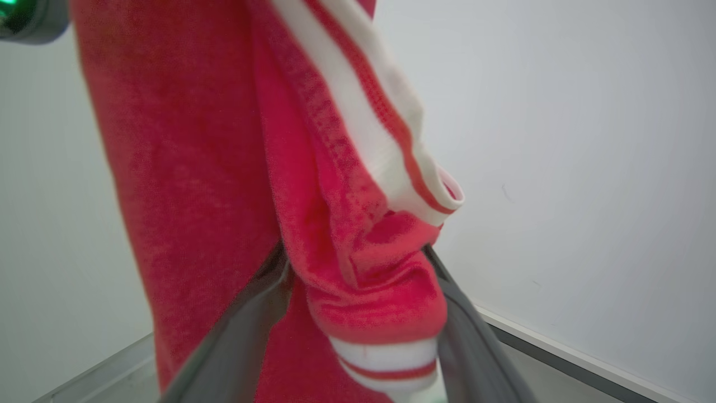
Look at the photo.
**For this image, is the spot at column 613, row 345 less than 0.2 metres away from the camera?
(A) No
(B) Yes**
(A) No

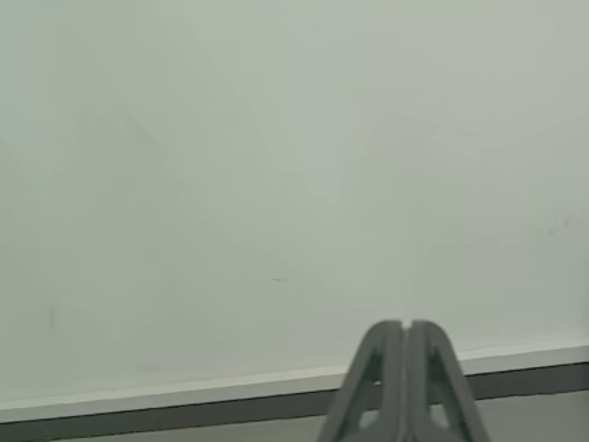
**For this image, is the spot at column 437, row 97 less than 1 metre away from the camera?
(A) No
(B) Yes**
(B) Yes

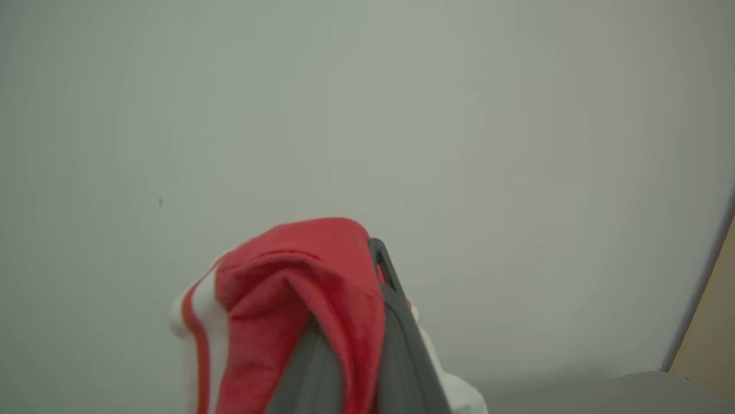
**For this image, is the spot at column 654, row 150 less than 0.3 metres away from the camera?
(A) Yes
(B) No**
(B) No

